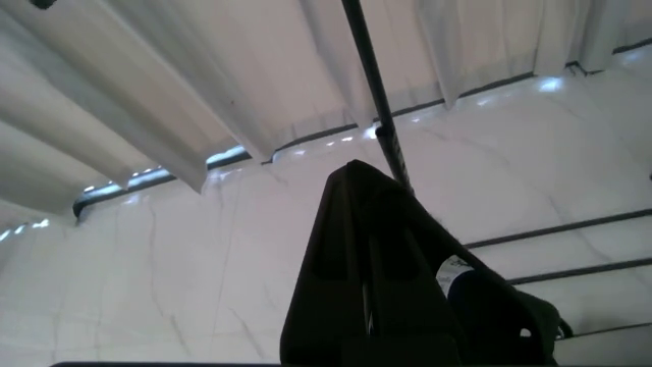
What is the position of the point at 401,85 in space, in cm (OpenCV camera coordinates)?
(34.5, -44.5, 147.7)

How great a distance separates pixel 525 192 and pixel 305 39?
0.982m

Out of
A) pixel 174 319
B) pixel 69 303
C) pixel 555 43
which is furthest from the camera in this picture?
pixel 69 303

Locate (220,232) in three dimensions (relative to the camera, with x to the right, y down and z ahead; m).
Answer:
(-0.495, 0.229, 1.576)

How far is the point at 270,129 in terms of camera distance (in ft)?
5.437

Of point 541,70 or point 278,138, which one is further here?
point 278,138

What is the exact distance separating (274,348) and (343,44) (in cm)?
116.9

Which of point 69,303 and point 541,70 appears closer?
point 541,70

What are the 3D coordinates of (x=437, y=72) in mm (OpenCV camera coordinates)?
(463, -459, 1354)

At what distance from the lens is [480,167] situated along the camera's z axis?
50.21 inches

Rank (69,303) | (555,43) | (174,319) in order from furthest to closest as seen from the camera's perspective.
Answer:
(69,303) → (174,319) → (555,43)

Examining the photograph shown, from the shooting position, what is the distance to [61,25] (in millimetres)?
1161

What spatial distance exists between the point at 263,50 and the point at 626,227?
135.9cm

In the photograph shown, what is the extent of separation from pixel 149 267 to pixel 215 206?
1.424 ft

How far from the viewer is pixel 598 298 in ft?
3.016

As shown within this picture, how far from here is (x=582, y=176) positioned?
1.113m

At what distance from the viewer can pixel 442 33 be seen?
125.9 cm

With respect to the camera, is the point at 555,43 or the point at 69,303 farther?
the point at 69,303

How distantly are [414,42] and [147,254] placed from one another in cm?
159.9

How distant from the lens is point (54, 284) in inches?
71.49

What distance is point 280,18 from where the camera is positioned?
3.929ft

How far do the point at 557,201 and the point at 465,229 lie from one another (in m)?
0.310

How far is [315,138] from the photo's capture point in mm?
1669
